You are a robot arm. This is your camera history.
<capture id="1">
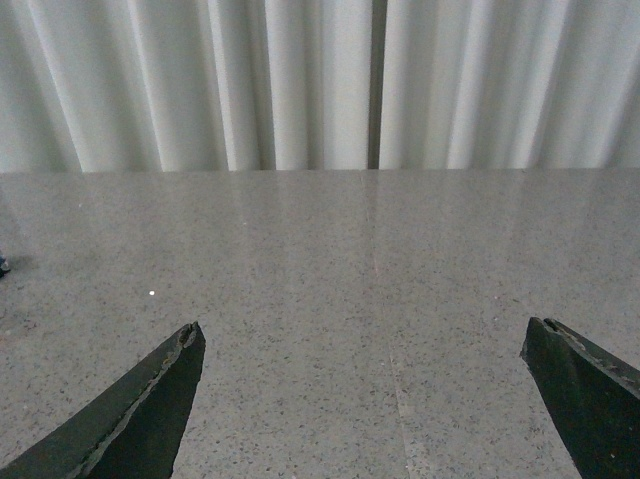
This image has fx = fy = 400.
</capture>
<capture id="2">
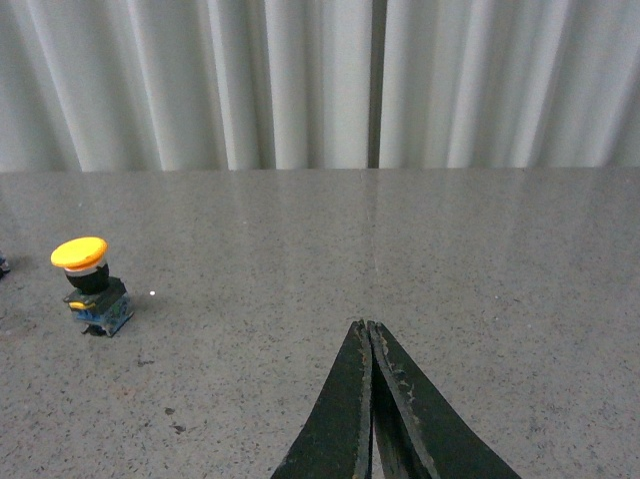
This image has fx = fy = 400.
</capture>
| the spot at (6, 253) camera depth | 45.6 cm |
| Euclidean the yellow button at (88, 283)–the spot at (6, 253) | 23.3 cm |
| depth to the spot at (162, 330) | 33.9 cm |
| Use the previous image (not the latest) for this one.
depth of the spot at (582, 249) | 44.9 cm |
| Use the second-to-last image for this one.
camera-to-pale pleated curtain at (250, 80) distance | 65.3 cm |
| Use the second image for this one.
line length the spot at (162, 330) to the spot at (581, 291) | 39.1 cm |
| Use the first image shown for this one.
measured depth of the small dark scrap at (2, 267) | 41.6 cm |
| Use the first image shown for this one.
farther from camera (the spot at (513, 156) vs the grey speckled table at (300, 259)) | the spot at (513, 156) |
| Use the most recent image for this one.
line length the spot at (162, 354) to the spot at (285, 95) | 46.9 cm |
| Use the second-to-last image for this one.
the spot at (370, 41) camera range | 59.7 cm |
